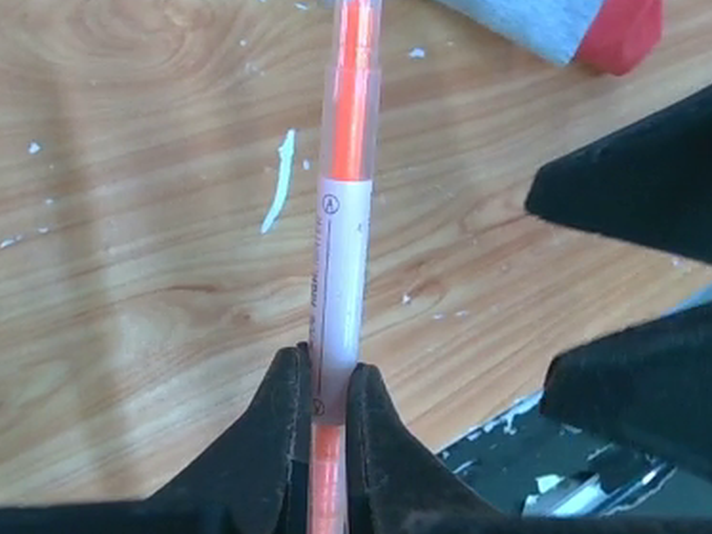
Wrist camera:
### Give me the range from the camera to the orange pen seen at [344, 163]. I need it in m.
0.131 m

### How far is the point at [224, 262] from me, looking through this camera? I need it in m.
0.225 m

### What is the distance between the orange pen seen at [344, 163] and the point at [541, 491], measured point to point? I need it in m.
0.214 m

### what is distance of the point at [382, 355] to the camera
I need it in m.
0.256 m

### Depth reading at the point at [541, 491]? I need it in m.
0.299 m

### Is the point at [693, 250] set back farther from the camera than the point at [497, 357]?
no

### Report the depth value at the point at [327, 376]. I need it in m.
0.136 m

